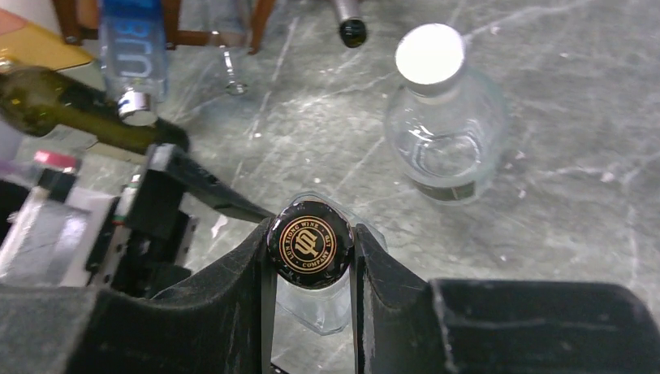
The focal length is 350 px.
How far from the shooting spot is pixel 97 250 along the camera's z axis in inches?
8.43

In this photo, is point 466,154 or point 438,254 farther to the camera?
point 438,254

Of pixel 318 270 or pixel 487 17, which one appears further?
pixel 487 17

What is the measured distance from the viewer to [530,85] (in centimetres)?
36.9

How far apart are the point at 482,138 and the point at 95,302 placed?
23.8 cm

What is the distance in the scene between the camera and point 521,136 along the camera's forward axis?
1.194 ft

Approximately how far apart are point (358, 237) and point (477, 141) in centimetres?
15.2

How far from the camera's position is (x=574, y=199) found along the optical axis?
338 mm

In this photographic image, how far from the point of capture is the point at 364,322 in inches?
4.08

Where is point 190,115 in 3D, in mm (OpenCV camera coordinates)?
(-211, -109, 532)

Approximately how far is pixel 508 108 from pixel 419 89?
0.246 m

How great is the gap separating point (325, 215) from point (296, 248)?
0.57 inches

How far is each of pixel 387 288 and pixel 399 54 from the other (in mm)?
135

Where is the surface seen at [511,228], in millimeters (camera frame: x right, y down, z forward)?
(183, 41, 354)

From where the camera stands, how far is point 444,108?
0.651ft

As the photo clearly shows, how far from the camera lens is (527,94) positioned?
1.209ft

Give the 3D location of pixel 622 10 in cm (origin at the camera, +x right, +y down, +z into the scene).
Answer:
(29.6, -17.8, 35.0)

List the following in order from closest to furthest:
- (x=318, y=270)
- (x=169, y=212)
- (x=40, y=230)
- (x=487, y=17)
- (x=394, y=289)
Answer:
1. (x=394, y=289)
2. (x=318, y=270)
3. (x=40, y=230)
4. (x=169, y=212)
5. (x=487, y=17)

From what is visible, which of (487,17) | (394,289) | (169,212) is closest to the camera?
(394,289)

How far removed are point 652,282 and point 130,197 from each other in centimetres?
43.1

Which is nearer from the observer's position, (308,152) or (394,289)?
(394,289)

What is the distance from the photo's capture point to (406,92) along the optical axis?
0.855 feet

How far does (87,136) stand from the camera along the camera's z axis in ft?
1.280
